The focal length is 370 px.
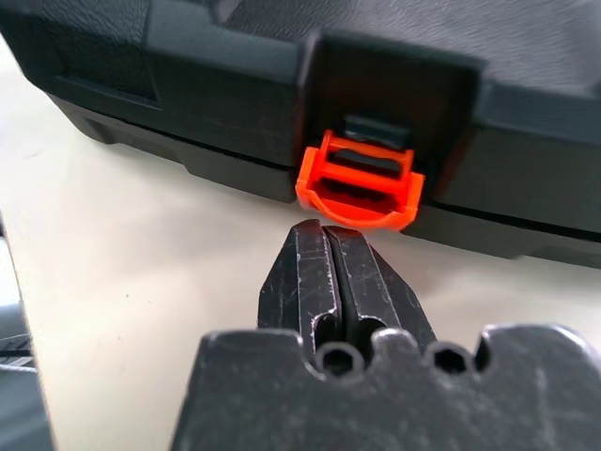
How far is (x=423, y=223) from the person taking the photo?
0.356 feet

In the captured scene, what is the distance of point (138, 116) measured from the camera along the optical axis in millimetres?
106

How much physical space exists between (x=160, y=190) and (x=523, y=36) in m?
0.113

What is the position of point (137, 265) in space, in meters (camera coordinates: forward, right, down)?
(0.118, -0.051, 0.014)

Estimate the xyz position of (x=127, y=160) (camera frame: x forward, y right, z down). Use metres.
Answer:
(0.136, -0.062, -0.023)

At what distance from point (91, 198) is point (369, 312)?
11.0 centimetres

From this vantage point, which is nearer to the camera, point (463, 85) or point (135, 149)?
point (463, 85)

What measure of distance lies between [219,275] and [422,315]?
68mm

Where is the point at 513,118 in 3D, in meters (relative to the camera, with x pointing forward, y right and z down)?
(0.076, 0.044, -0.021)

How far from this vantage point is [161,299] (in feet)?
0.369

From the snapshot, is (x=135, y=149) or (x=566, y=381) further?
(x=135, y=149)

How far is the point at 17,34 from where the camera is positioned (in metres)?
0.092

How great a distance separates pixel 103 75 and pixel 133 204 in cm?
4.5

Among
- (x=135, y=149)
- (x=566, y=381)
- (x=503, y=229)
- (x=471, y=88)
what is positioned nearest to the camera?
(x=566, y=381)

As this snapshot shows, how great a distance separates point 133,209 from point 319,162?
0.239ft

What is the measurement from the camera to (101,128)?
0.129m

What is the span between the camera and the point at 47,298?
0.370 feet

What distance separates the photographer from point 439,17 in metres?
0.085

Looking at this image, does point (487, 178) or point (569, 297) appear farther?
point (569, 297)

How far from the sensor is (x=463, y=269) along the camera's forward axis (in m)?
0.115

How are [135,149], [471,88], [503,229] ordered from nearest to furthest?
[471,88] < [503,229] < [135,149]

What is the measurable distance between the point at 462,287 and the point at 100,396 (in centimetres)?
10.8

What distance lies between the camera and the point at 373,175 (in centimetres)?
8.6
